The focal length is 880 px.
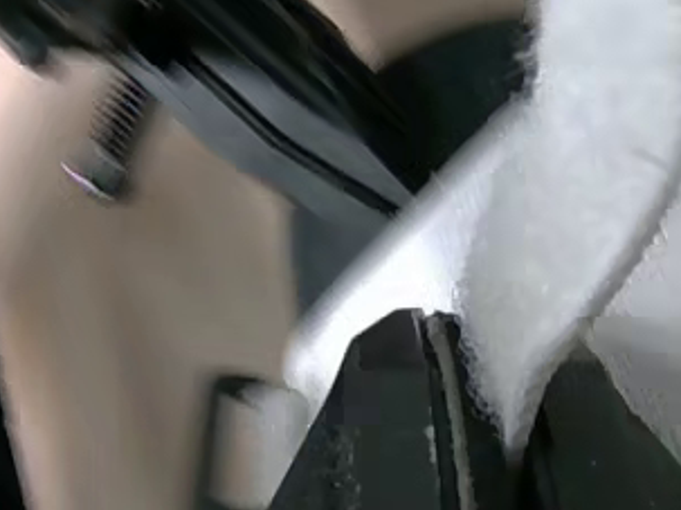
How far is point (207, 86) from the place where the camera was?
0.545 feet

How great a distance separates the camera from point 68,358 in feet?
0.976

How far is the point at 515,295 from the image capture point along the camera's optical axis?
6.9cm

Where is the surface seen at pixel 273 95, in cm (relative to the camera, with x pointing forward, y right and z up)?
(15.7, -1.2, 2.8)

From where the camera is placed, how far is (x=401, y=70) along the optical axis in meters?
0.167

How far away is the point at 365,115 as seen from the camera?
15.3 cm

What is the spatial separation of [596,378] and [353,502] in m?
0.022

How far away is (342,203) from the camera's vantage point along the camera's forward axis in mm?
157

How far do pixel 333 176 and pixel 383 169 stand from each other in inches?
0.42

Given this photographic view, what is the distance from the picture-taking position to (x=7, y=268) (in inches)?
13.61

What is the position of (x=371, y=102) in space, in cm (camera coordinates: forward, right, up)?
(15.7, 0.6, 2.7)

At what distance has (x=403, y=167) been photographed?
15.3cm

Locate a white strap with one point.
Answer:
(603,156)
